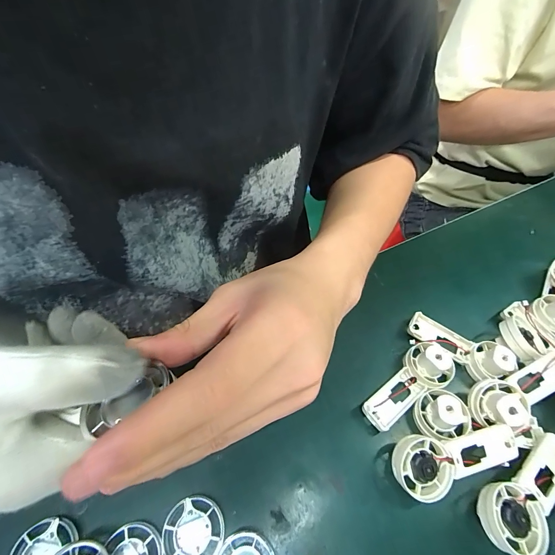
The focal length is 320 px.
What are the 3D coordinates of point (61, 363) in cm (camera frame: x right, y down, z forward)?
(-8.4, 3.3, 12.3)

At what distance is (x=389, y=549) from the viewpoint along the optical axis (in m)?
0.212

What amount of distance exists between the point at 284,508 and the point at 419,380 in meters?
0.144

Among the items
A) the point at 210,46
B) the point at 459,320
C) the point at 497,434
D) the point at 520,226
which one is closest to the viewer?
the point at 210,46

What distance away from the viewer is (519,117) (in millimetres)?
465

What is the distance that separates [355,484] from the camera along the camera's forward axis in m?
0.235

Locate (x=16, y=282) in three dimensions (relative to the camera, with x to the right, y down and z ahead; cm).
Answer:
(-14.5, 0.3, 17.6)

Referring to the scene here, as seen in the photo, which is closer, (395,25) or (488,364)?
(395,25)

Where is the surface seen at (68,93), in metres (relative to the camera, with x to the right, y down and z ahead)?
(-0.089, -0.078, 0.135)

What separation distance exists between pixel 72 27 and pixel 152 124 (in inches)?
1.78

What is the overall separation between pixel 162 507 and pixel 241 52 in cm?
28.7

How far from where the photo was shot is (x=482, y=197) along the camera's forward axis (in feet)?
2.105

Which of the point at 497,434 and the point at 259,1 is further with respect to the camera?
the point at 497,434

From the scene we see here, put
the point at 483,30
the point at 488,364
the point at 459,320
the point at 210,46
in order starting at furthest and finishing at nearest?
the point at 483,30, the point at 459,320, the point at 488,364, the point at 210,46

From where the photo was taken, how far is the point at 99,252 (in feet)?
0.571

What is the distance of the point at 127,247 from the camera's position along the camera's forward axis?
17.8cm

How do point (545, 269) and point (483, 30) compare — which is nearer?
point (545, 269)

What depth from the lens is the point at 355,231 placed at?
0.237 metres

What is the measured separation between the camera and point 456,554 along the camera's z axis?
8.40 inches

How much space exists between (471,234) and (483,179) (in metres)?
0.325

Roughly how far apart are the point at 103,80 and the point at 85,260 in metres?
0.091

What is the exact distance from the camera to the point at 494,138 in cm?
49.6

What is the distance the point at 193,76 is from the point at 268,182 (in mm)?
81
